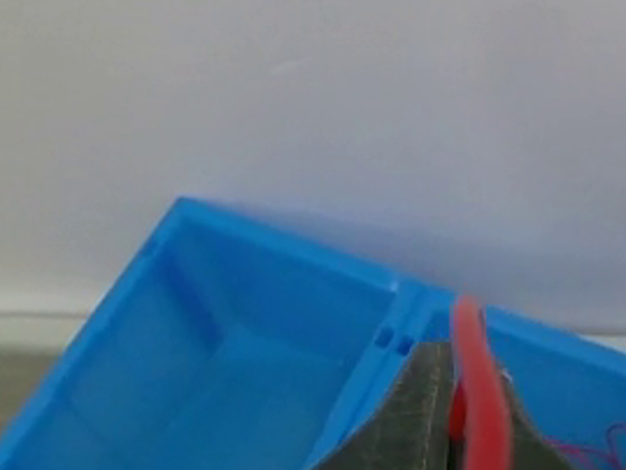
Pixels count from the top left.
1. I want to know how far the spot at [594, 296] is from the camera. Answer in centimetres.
That's 53.1 cm.
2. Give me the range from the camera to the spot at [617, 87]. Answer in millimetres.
That's 392 mm.
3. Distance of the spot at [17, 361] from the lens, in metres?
Its depth is about 0.614 m.
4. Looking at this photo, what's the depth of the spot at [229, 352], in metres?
That's 0.582 m.
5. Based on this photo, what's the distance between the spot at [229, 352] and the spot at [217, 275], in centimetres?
Straight line: 6.0 cm.
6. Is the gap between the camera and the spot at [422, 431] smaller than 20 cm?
yes
